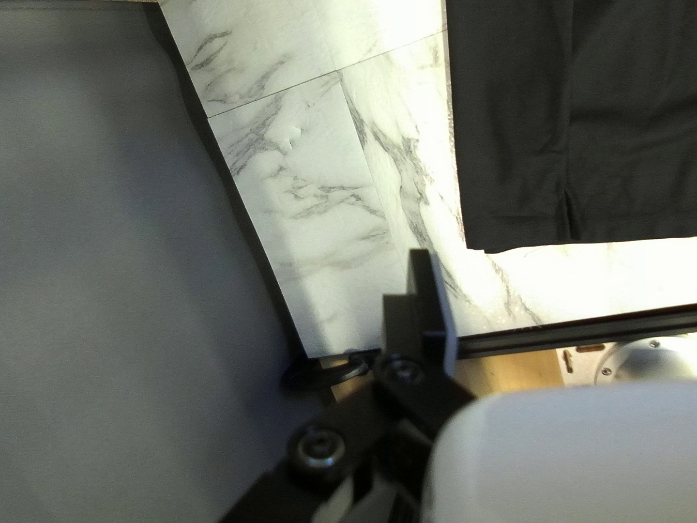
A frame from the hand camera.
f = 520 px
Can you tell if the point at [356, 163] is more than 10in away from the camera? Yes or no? yes
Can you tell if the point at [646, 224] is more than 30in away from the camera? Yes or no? no
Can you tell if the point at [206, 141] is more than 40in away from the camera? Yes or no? no
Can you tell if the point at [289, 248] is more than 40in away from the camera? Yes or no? no
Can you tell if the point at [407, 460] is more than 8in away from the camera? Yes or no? no
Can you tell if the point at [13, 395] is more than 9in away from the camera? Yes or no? yes
